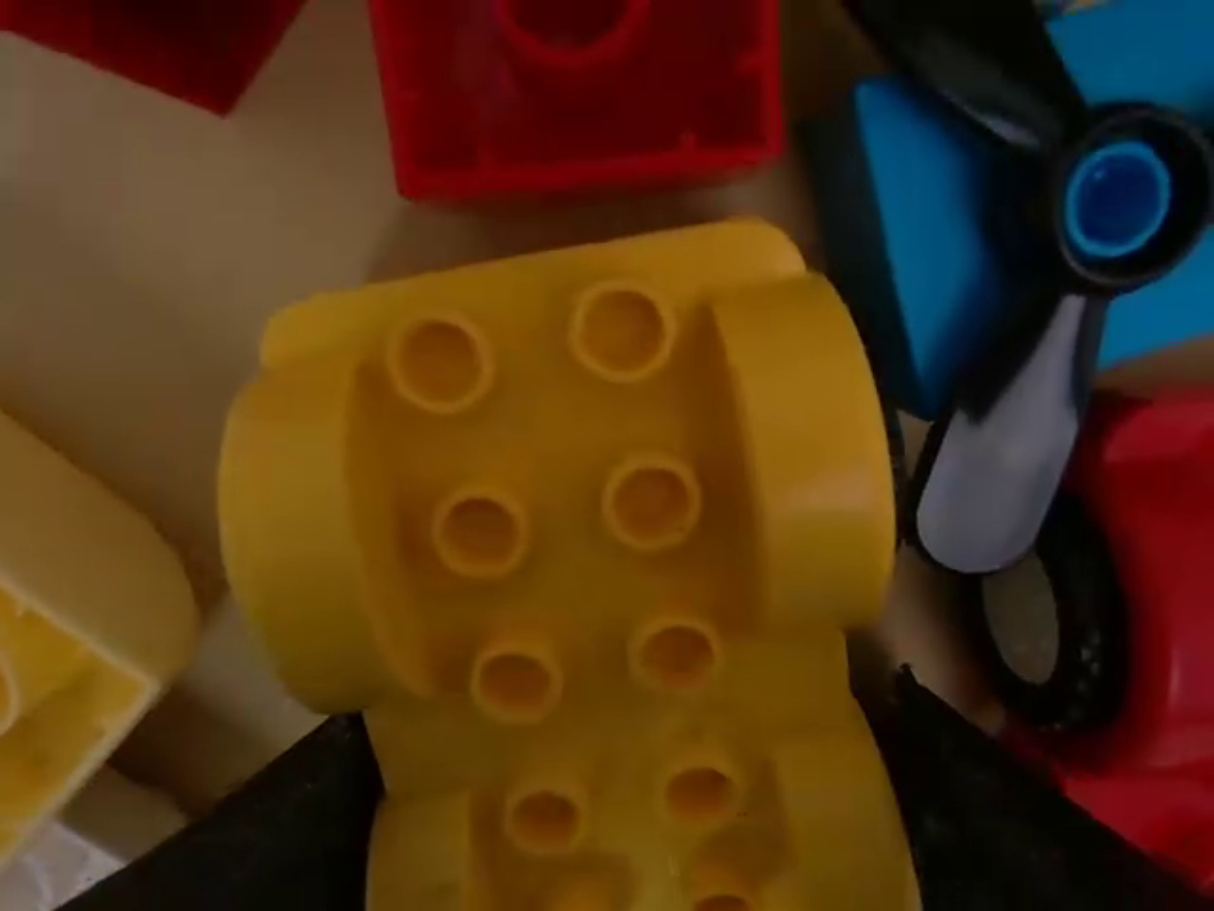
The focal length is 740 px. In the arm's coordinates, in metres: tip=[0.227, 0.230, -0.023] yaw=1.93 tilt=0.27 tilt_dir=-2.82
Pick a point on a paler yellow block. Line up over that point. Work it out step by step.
Paler yellow block: pixel (67, 627)
Spot straight below the gripper: (627, 731)
Offset right in the image: about -0.057 m
Offset up in the image: about 0.021 m
Image right, in the arm's axes = (cos(yaw), sin(yaw)) = (cos(1.93), sin(1.93)) = (-0.352, 0.936)
Image up, in the arm's axes = (-sin(yaw), cos(yaw)) = (-0.936, -0.352)
Move = offset right * image right + offset up * image up = -0.057 * (-0.352, 0.936) + 0.021 * (-0.936, -0.352) = (0.000, -0.061) m
Target = tip + move = (0.227, 0.230) + (0.000, -0.061) = (0.227, 0.169) m
Distance to move = sqrt(0.000^2 + (-0.061)^2) = 0.061 m
Lined up before the move (within 0.02 m)? 0.061 >= 0.02, so no
